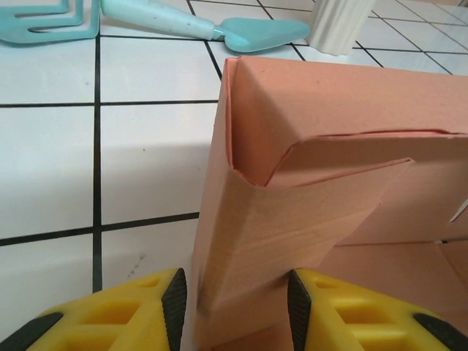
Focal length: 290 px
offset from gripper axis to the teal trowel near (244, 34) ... 0.9cm to the right / 7.2cm up
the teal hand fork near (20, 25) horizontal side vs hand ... Left
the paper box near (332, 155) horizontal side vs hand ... Right
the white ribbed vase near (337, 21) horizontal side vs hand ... Right
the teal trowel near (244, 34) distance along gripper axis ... 26.3cm
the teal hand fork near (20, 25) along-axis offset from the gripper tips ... 19.7cm
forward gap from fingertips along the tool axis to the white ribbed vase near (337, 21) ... 26.8cm
